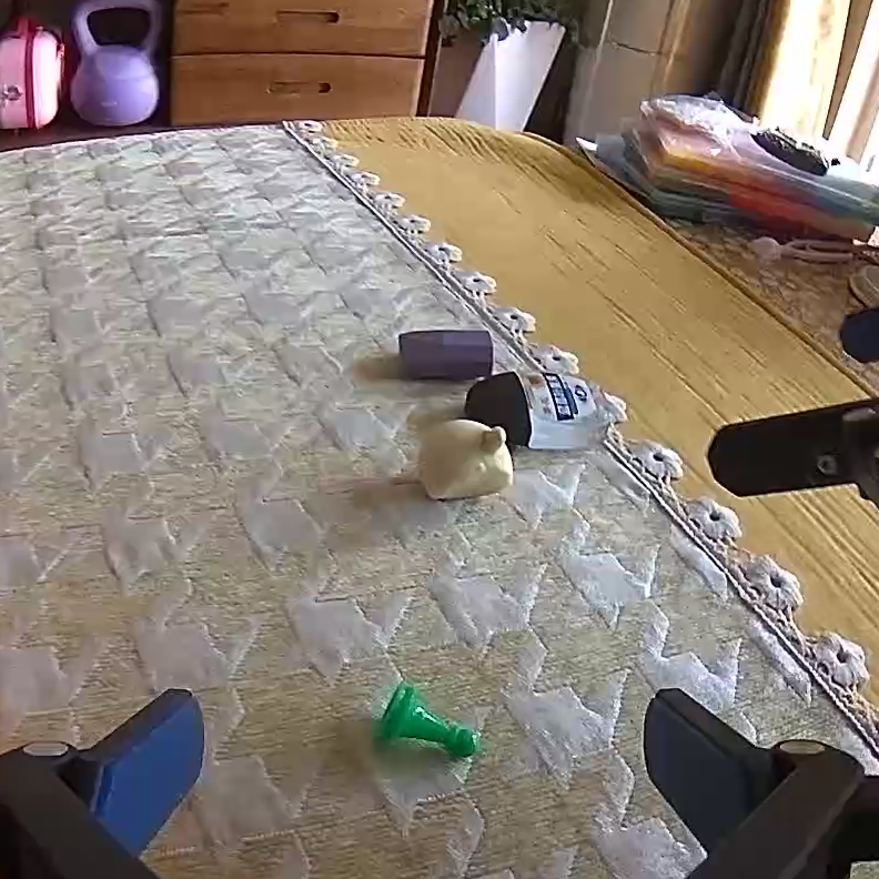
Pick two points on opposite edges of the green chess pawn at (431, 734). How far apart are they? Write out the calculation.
Real span ≈ 2.6 cm
Edge pixels: (384, 707), (472, 757)
Span in the image = √((472 - 384)² + (757 - 707)²) = 101 px
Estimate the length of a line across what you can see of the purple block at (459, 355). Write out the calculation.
Real span ≈ 3.8 cm
Edge pixels: (397, 355), (494, 355)
Span in the image = 494 - 397 = 97 px
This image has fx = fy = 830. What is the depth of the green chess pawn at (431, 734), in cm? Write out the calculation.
Depth = focal length × real span / span in the image = 830 × 2.6 / 101 = 21.4 cm
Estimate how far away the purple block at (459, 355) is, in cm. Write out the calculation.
Depth = focal length × real span / span in the image = 830 × 3.8 / 97 = 32.5 cm
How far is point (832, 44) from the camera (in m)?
1.356
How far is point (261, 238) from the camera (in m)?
0.403
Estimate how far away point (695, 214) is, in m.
0.528
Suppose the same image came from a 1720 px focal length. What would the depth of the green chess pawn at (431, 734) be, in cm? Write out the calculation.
Depth = focal length × real span / span in the image = 1720 × 2.6 / 101 = 44.3 cm
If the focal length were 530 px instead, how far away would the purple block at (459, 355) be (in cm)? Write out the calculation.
Depth = focal length × real span / span in the image = 530 × 3.8 / 97 = 20.8 cm
